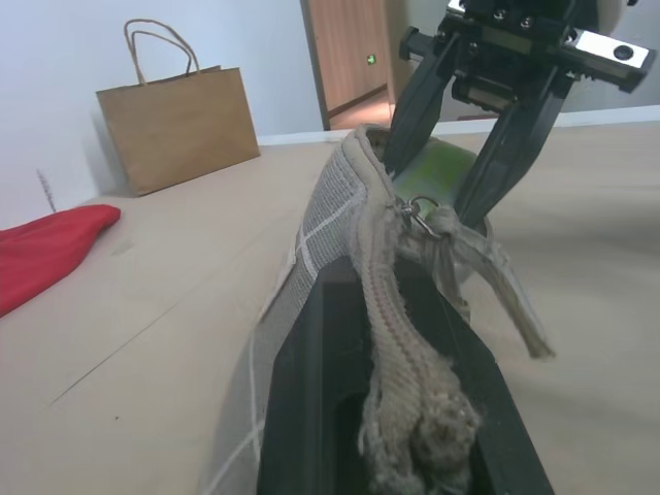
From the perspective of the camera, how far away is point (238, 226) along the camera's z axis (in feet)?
1.36

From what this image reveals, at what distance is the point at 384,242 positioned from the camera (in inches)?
3.15

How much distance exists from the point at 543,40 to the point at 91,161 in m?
0.69

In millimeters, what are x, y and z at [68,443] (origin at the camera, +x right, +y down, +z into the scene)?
(-126, 94, 190)

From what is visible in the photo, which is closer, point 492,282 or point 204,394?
point 492,282

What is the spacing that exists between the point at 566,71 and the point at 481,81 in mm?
32

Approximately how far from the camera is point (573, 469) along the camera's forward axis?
0.455 feet

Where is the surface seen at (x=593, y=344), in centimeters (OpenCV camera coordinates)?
(12.0, 4.6, 18.7)

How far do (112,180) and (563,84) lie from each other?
27.73 inches

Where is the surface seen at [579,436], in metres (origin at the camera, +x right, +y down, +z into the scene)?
(0.091, 0.071, 0.149)

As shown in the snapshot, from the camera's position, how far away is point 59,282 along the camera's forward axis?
0.38 meters

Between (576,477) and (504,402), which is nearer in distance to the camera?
(504,402)

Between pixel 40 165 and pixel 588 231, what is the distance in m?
0.69

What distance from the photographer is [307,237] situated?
0.12m

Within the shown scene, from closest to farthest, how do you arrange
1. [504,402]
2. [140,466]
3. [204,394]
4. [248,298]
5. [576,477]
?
1. [504,402]
2. [576,477]
3. [140,466]
4. [204,394]
5. [248,298]

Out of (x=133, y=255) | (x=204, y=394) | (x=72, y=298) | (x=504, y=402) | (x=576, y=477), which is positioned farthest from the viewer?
(x=133, y=255)

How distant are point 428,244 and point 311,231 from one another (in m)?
0.04

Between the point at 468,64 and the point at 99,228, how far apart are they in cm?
45.6

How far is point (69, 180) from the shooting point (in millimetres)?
626

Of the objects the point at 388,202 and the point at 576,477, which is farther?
the point at 576,477

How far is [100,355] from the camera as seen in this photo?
25.2 cm

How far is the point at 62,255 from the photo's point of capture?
400mm

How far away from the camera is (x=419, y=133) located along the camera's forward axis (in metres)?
0.16
